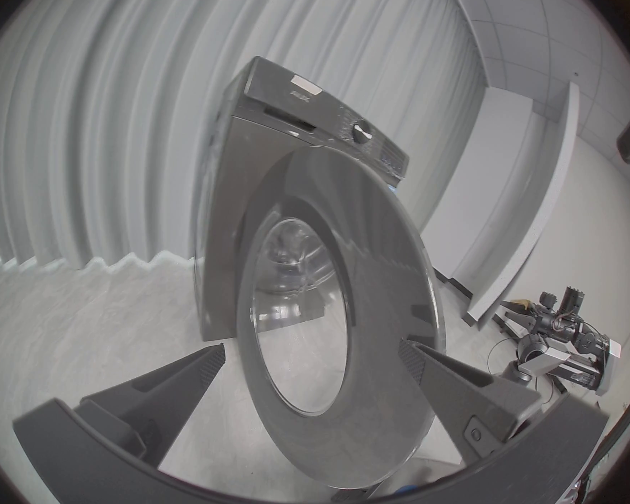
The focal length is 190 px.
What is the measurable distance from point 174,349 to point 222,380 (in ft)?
0.672

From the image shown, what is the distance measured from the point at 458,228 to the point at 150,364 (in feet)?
10.140

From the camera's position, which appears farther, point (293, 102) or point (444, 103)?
point (444, 103)

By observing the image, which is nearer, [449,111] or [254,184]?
[254,184]

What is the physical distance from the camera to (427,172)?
1.709 m

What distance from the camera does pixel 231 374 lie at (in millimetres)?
532

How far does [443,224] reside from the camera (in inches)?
89.65

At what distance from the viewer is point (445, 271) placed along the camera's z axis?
2.317 m

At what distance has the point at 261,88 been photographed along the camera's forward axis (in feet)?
0.831

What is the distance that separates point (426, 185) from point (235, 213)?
2.129 meters

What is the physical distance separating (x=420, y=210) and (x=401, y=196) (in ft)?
2.011

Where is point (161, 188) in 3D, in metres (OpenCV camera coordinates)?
(-0.680, -0.288, 0.652)

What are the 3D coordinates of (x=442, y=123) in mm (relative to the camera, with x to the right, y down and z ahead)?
(1257, -1253, 1381)

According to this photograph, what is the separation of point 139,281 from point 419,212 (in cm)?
260.8

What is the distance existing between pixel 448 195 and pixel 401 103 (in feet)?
5.577

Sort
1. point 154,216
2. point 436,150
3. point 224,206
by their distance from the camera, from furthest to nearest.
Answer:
point 436,150, point 154,216, point 224,206

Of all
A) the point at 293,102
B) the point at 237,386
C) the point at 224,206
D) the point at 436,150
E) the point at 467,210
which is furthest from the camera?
the point at 467,210

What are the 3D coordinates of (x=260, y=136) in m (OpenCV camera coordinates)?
(-0.104, -0.223, 0.314)

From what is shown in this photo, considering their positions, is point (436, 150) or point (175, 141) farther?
point (436, 150)

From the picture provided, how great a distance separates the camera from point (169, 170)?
0.627 meters

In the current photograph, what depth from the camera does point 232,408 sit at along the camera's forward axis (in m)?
0.436

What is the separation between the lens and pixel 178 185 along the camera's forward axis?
0.671m

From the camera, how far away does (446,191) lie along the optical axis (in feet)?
7.176
